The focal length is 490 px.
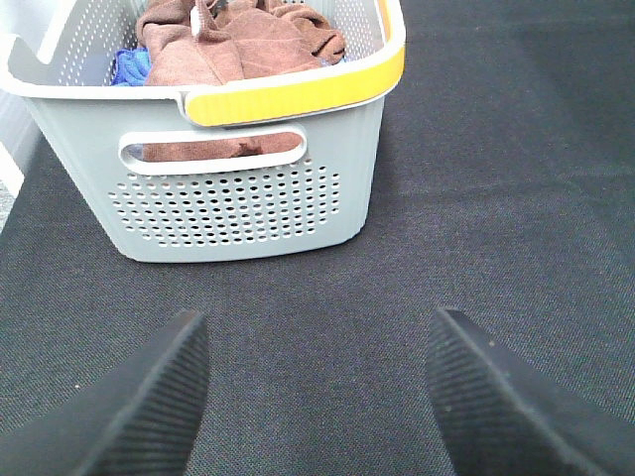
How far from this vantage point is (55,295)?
417 mm

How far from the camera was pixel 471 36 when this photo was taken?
0.661 meters

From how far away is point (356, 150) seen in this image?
352 mm

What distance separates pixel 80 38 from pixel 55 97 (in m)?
0.185

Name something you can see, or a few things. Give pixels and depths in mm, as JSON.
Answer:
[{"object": "bench", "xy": [496, 198], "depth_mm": 473}, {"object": "towel", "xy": [239, 41], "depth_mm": 523}, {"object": "grey basket", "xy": [249, 203], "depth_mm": 372}]

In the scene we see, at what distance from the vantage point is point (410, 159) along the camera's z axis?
51.2cm

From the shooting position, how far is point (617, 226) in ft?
1.467

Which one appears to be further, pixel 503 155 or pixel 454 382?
pixel 503 155

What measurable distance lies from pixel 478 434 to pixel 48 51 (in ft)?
1.291

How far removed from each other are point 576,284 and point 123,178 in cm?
36.5

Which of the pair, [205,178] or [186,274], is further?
[186,274]

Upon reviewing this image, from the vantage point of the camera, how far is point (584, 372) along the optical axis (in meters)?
0.361

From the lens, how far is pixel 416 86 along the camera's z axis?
1.944 ft

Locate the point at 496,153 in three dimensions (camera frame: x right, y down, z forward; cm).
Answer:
(18.9, -6.6, 51.4)

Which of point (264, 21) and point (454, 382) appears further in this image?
point (264, 21)

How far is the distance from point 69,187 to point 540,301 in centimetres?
45.3

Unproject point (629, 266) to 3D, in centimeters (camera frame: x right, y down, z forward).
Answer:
(26.6, 4.2, 41.9)

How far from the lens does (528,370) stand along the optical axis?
8.9 cm
